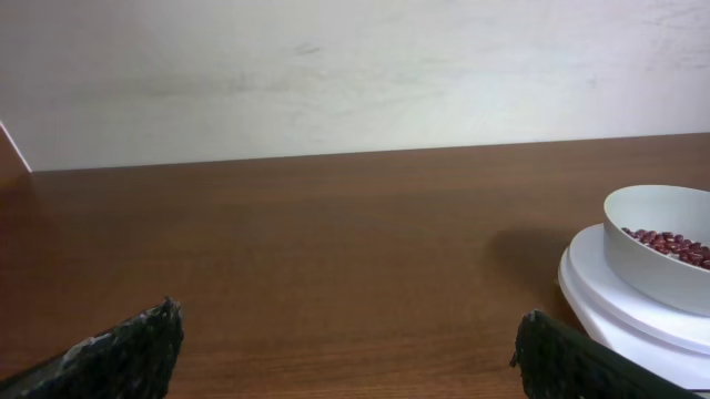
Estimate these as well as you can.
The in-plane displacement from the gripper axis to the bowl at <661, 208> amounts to 270 millimetres to the right and 73 millimetres down.
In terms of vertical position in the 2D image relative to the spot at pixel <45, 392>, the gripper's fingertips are further up.
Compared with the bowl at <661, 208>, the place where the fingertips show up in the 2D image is lower.
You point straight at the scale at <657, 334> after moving 209 millimetres to the right and 119 millimetres down.
